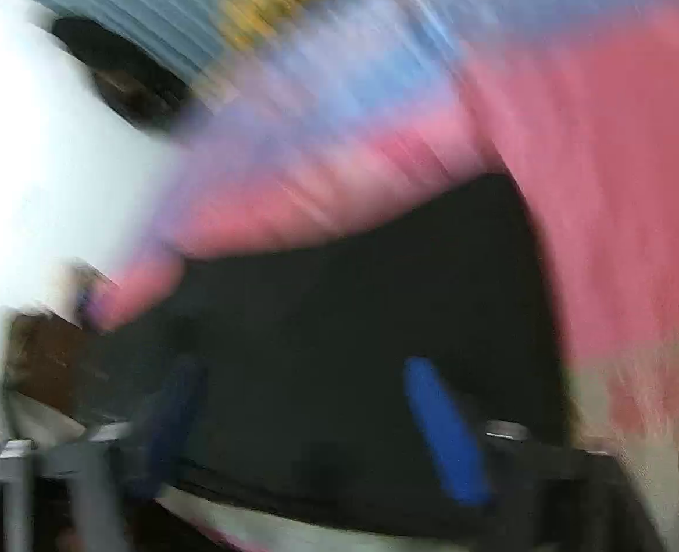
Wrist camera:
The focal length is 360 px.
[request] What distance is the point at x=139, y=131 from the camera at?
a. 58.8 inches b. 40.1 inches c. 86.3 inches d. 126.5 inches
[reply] c
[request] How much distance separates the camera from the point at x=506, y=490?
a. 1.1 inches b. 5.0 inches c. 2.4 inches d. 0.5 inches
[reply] c
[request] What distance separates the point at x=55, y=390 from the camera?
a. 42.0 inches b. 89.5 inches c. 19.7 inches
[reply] a
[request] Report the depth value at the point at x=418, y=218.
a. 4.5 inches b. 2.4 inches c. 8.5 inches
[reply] c
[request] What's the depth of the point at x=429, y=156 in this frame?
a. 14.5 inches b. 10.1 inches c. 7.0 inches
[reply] b
